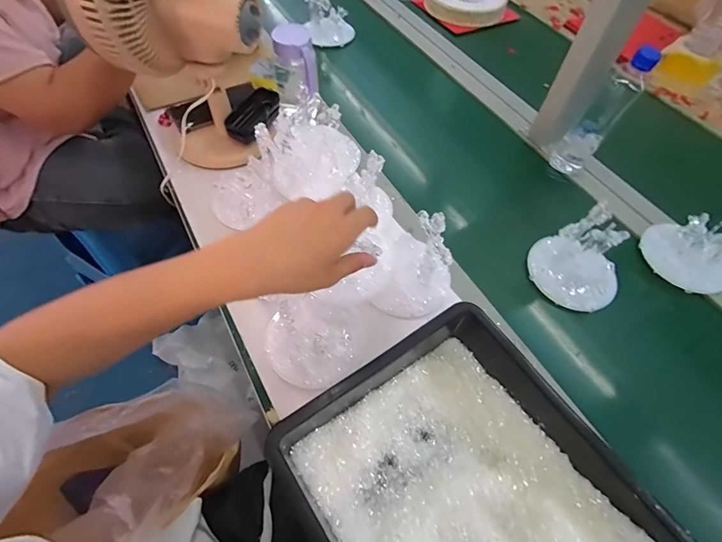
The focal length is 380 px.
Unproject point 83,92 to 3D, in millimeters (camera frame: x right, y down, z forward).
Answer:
(-489, -315, 666)

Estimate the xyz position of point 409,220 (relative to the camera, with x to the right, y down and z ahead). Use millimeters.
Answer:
(81, -84, 632)

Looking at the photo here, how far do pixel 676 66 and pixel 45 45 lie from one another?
132.6 cm

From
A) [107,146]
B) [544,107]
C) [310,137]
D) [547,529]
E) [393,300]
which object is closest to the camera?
[547,529]

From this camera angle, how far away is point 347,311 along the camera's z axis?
495 millimetres

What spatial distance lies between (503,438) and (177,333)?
1.008 meters

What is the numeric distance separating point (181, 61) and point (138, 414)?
0.512 meters

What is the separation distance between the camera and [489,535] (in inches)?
14.91

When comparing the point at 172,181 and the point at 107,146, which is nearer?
the point at 172,181

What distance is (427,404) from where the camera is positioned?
448 millimetres

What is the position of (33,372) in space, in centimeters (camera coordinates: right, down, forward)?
(-26.8, 8.3, 31.0)

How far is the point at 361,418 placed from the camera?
1.410ft

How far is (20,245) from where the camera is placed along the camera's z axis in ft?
5.688

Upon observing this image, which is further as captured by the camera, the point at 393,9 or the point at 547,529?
the point at 393,9

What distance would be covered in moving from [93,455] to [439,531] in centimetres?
76.6

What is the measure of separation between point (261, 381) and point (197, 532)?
0.198 m

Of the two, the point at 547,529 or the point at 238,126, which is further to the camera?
the point at 238,126

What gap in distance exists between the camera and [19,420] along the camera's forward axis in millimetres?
279

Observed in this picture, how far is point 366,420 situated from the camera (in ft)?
1.412

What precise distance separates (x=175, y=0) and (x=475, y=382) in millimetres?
619

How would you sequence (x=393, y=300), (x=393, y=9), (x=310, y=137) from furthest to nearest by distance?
1. (x=393, y=9)
2. (x=310, y=137)
3. (x=393, y=300)

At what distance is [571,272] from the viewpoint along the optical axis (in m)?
0.562

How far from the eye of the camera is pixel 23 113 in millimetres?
656
